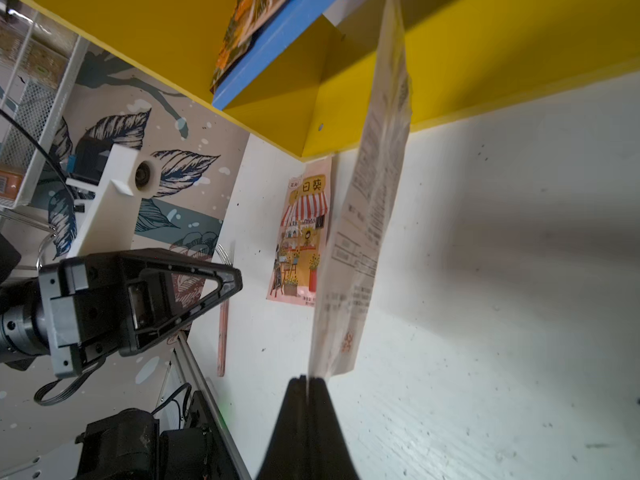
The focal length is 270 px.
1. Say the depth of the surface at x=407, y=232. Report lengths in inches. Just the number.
9.3
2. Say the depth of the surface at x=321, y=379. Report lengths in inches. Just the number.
3.6
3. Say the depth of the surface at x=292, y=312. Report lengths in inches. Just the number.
12.9
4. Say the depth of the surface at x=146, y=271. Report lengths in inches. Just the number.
7.2
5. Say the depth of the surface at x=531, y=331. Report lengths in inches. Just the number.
6.3
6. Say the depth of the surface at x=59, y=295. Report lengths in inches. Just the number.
5.8
